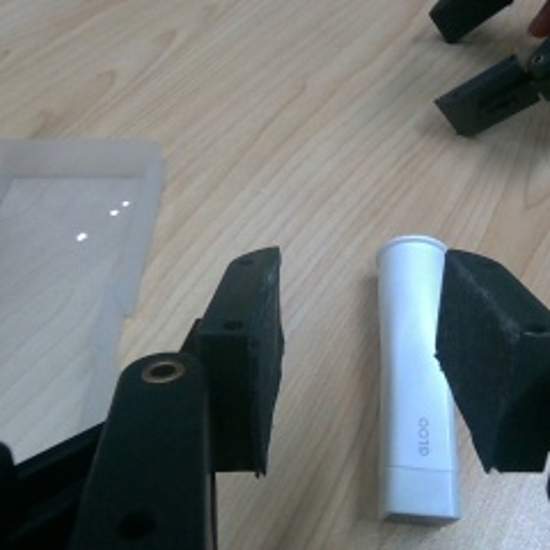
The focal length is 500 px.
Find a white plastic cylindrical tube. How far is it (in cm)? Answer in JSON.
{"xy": [415, 383], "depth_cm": 14.5}
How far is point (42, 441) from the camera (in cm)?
15.3
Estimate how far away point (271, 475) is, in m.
0.15
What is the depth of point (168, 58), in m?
0.27
